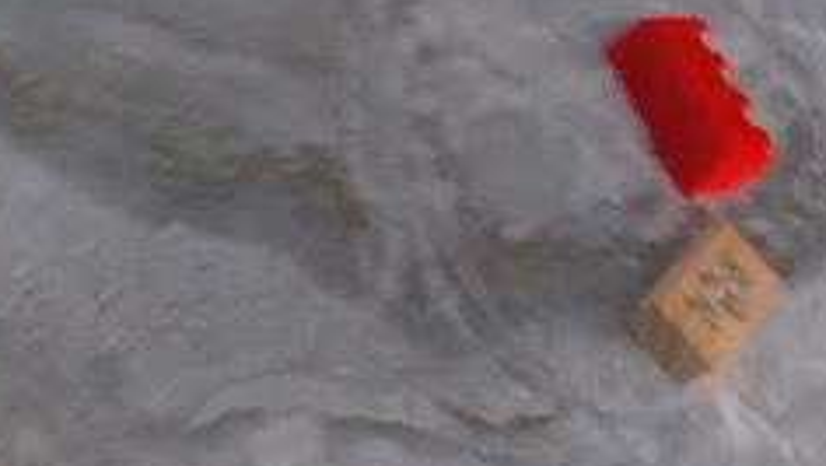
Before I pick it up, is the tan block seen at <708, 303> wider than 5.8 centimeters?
Nope.

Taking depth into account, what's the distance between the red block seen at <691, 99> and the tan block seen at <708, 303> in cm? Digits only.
8.3

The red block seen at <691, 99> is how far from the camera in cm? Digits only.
47.3

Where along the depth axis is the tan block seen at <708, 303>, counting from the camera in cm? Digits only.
43.5

